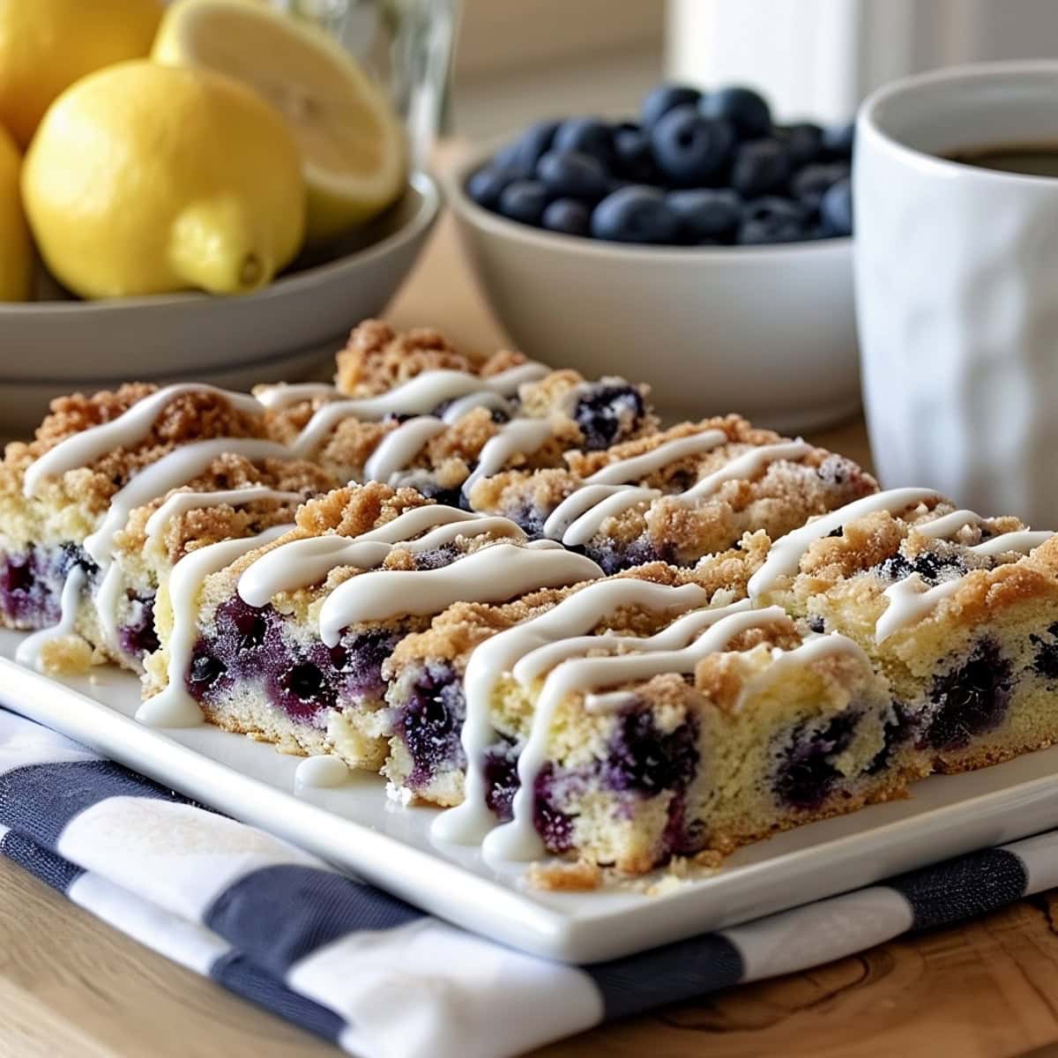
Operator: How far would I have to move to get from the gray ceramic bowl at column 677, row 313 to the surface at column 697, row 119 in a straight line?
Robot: About 6.4 centimetres
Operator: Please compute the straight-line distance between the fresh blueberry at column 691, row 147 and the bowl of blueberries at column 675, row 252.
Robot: About 4.6 centimetres
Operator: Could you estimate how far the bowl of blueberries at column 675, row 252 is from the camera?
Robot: About 74.6 centimetres
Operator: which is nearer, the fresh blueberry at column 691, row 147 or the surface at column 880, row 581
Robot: The surface at column 880, row 581
